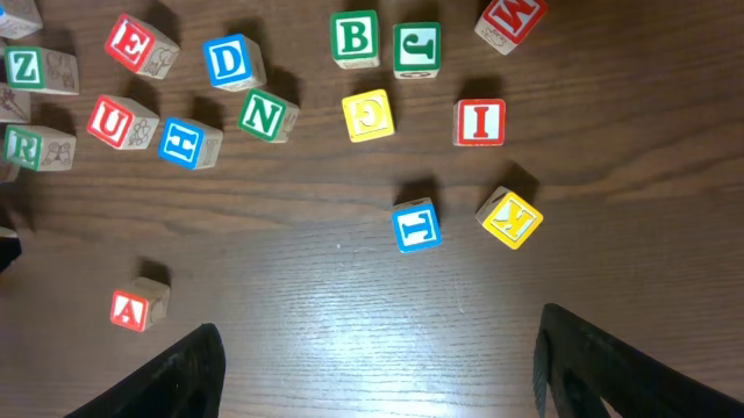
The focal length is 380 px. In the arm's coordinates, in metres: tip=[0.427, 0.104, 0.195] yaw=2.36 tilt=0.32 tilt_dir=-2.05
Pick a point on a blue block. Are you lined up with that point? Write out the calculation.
Blue block: pixel (414, 220)
Where the gripper would land: (394, 228)
Error right in the picture ≈ 0.013 m
Error up in the picture ≈ 0.006 m
Picture right, in the arm's axes = (cos(yaw), sin(yaw)) = (cos(2.36), sin(2.36)) = (-0.710, 0.704)
Picture up, in the arm's axes = (-sin(yaw), cos(yaw)) = (-0.704, -0.710)
Move = error right × picture right + error up × picture up = 0.013 × (-0.710, 0.704) + 0.006 × (-0.704, -0.710) = (-0.013, 0.005) m
Goal = tip + move = (0.427, 0.104) + (-0.013, 0.005) = (0.414, 0.109) m
Length of the move = √((-0.013)² + 0.005²) = 0.014 m
Lined up (within 0.02 m)? 0.014 < 0.02, so yes
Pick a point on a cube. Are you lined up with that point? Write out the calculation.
Cube: pixel (507, 216)
Where the gripper would land: (394, 228)
Error right in the picture ≈ 0.077 m
Error up in the picture ≈ 0.010 m
Picture right, in the arm's axes = (cos(yaw), sin(yaw)) = (cos(2.36), sin(2.36)) = (-0.710, 0.704)
Picture up, in the arm's axes = (-sin(yaw), cos(yaw)) = (-0.704, -0.710)
Move = error right × picture right + error up × picture up = 0.077 × (-0.710, 0.704) + 0.010 × (-0.704, -0.710) = (-0.062, 0.047) m
Goal = tip + move = (0.427, 0.104) + (-0.062, 0.047) = (0.365, 0.151) m
Length of the move = √((-0.062)² + 0.047²) = 0.078 m
Lined up (within 0.02 m)? 0.078 ≥ 0.02, so no
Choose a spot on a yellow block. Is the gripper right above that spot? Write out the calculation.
Yellow block: pixel (367, 115)
Where the gripper would land: (394, 228)
Error right in the picture ≈ -0.019 m
Error up in the picture ≈ 0.077 m
Picture right, in the arm's axes = (cos(yaw), sin(yaw)) = (cos(2.36), sin(2.36)) = (-0.710, 0.704)
Picture up, in the arm's axes = (-sin(yaw), cos(yaw)) = (-0.704, -0.710)
Move = error right × picture right + error up × picture up = -0.019 × (-0.710, 0.704) + 0.077 × (-0.704, -0.710) = (-0.041, -0.068) m
Goal = tip + move = (0.427, 0.104) + (-0.041, -0.068) = (0.386, 0.036) m
Length of the move = √((-0.041)² + (-0.068)²) = 0.079 m
Lined up (within 0.02 m)? 0.079 ≥ 0.02, so no
